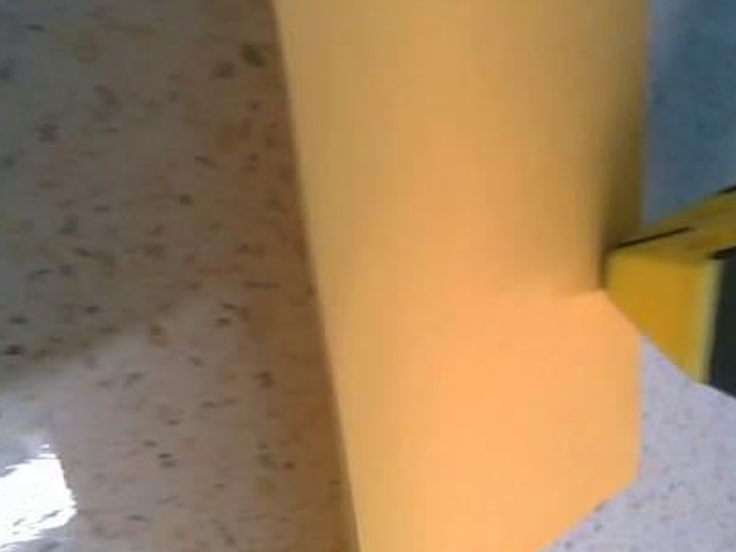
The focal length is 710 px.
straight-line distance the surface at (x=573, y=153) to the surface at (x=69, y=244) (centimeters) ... 12.6
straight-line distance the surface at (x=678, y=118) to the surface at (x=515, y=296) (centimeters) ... 8.1
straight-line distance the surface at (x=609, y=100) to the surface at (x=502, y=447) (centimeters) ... 9.8
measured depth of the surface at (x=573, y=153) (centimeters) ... 18.5
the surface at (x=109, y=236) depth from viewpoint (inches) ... 4.7
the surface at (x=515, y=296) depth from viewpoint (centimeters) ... 18.3
